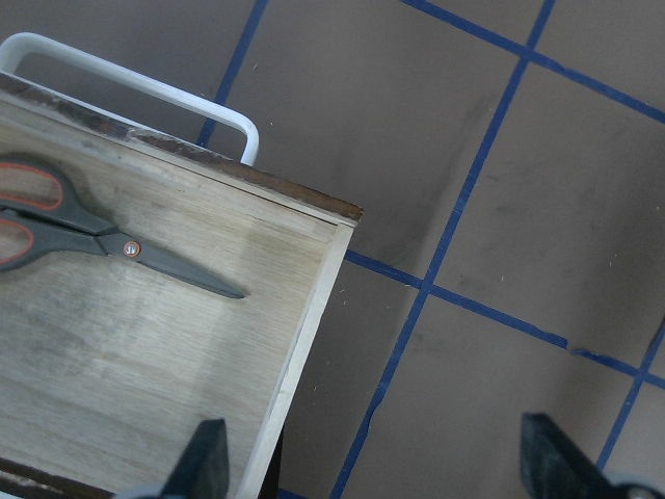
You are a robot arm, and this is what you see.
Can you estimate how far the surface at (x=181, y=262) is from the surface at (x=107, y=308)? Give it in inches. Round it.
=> About 2 in
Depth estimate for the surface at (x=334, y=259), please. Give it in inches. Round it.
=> About 12 in
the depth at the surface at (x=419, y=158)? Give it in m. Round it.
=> About 0.45 m
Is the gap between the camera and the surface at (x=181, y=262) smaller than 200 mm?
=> No
